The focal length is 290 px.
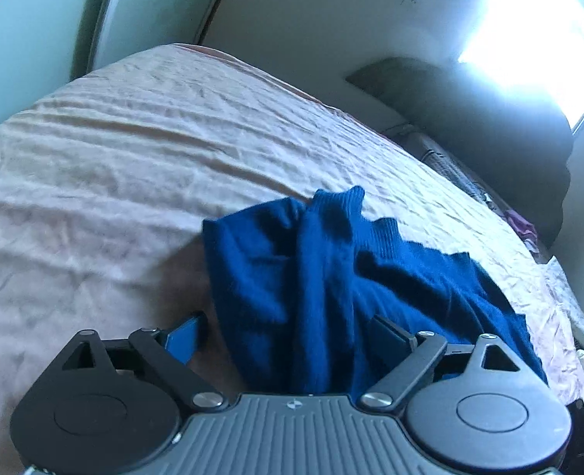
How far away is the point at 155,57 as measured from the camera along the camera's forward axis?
0.361 meters

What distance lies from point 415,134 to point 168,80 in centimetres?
117.5

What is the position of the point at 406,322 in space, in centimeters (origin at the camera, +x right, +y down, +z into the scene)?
(7.8, 5.7, 17.9)

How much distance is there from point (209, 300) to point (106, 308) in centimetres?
5.8

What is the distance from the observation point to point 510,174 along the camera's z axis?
1402 mm

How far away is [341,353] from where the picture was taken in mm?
141

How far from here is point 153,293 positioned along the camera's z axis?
139 millimetres

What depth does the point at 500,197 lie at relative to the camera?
1.516m

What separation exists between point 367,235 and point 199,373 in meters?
0.182

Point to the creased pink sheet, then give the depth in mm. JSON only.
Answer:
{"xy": [123, 164], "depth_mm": 184}

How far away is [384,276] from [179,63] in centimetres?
43.3

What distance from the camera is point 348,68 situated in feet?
3.903

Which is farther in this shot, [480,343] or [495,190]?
[495,190]

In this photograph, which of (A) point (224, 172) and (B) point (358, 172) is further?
(B) point (358, 172)

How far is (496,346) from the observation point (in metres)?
0.073

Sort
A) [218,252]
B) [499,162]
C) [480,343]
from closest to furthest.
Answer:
[480,343], [218,252], [499,162]

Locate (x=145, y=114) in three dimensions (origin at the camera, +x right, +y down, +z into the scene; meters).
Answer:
(-0.144, -0.123, 0.240)

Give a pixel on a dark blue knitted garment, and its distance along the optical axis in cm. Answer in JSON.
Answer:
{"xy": [316, 280], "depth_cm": 16.8}

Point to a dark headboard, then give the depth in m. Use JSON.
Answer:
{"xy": [471, 117], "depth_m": 1.237}

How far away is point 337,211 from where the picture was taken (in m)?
0.216
